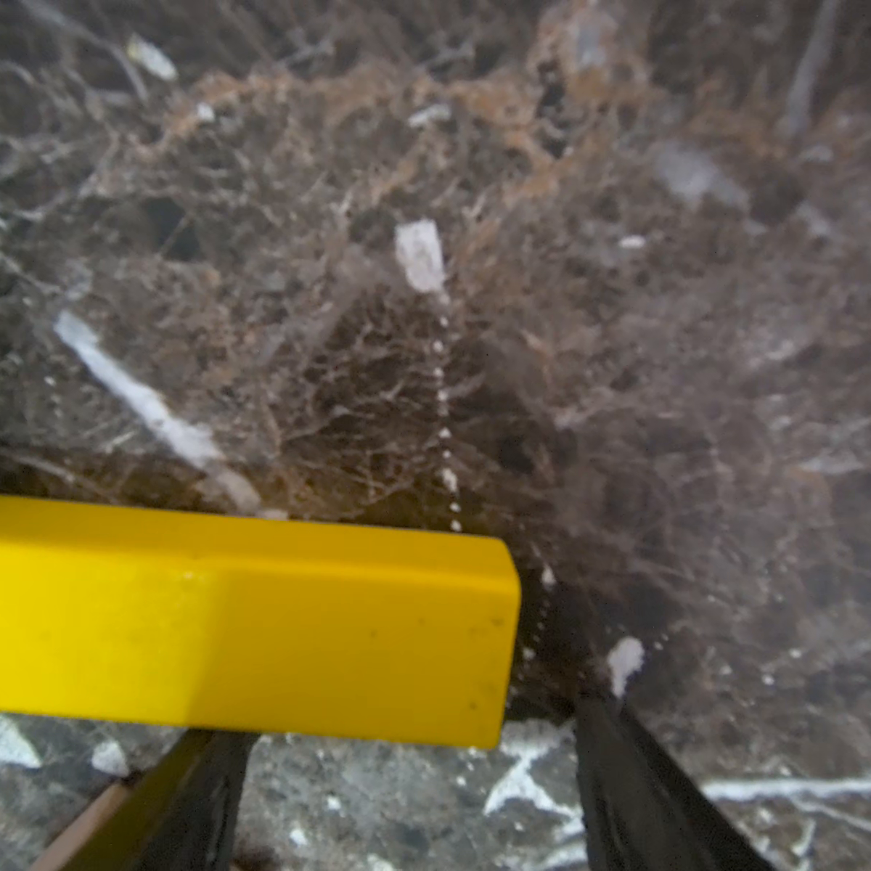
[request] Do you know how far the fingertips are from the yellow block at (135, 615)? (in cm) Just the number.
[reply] 5.4
